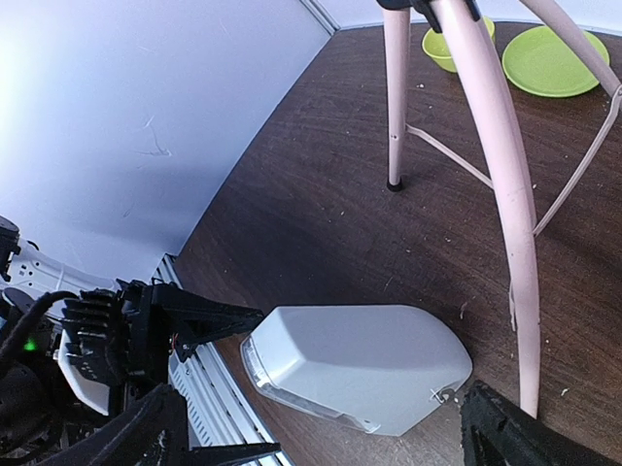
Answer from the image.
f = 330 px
Query: What's the depth of the point at [257, 409] in this frame? Give it in cm.
Result: About 39.4 cm
Query: Which has the larger distance to the camera, the point at [463, 321] or the point at [439, 116]?
Result: The point at [439, 116]
Query: From where this photo was taken, how far away is the point at [335, 87]? Give it in cm.
Result: About 60.4 cm
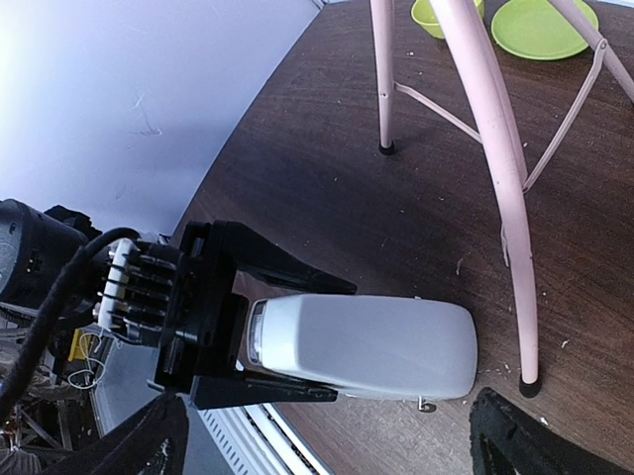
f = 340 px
Query: What's the depth of the point at [444, 424] in this frame? Give it in cm.
Result: About 26.3 cm
Query: Which has the larger distance to the camera, the point at [253, 390] or the point at [167, 442]?
Result: The point at [253, 390]
Query: From where this photo was taken, how far away is the point at [327, 341]? Give it in cm.
Result: About 16.5 cm
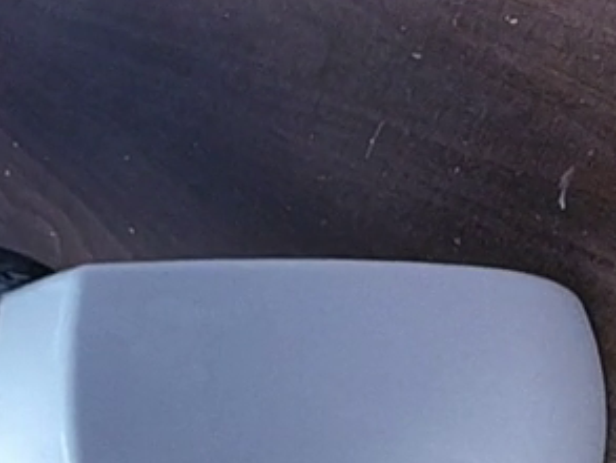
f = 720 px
Query: What's the depth of the point at [83, 350] in this frame? Give it in cm.
Result: About 11.1 cm
Query: Which has the larger distance to the camera, the point at [228, 245] or the point at [139, 47]?
Result: The point at [139, 47]
Query: From where this photo was taken, how far away is the point at [261, 146]? Give it in cm.
Result: About 36.4 cm
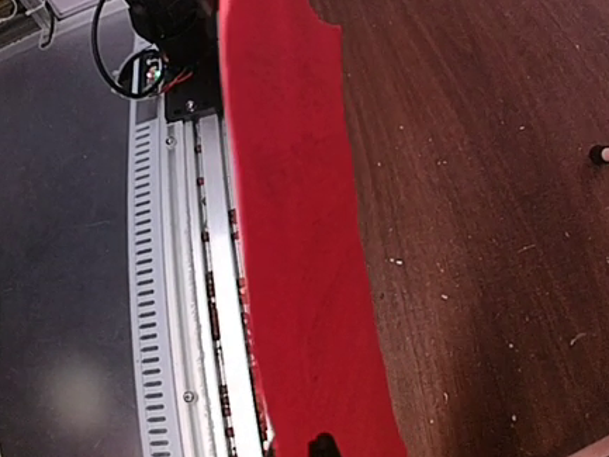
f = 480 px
Query: What's the depth of the point at [104, 388] in this frame? Give it in cm.
Result: About 41.0 cm
Query: Which has the larger distance to the camera, the point at [379, 48] or the point at [23, 432]?
Result: The point at [379, 48]
Query: From where this photo was taken, how far away is the point at [604, 222]? Give it in cm.
Result: About 39.2 cm
